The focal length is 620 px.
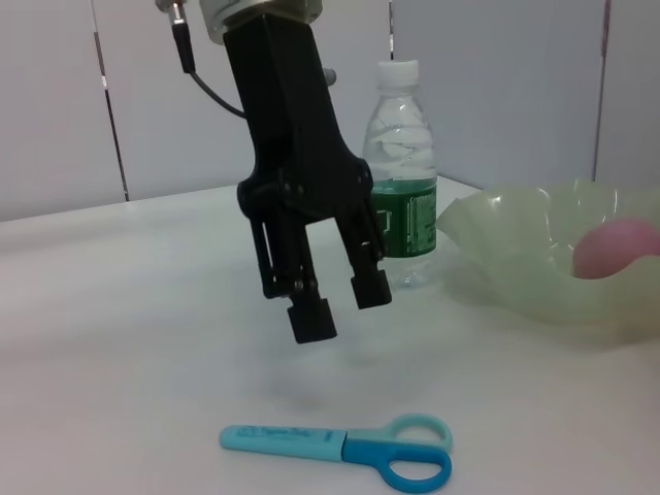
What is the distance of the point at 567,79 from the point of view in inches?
24.35

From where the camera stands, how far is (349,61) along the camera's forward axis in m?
0.900

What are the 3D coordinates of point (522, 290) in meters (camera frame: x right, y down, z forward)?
(0.131, 0.029, 0.444)

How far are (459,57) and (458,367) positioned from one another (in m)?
0.492

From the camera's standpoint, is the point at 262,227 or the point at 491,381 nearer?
the point at 262,227

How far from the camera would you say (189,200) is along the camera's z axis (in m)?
0.812

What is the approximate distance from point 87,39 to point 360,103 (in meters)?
0.377

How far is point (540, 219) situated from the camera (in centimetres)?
56.8

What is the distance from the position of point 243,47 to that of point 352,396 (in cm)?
20.7

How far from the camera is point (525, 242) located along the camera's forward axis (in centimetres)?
55.9

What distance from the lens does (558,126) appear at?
643 millimetres

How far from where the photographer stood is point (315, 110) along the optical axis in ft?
1.063

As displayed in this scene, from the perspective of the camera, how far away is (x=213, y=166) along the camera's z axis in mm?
869

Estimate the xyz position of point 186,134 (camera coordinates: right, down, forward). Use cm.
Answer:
(-20.2, -15.3, 84.1)

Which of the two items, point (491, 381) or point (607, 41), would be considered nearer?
point (491, 381)

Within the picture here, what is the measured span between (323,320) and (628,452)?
0.551 feet
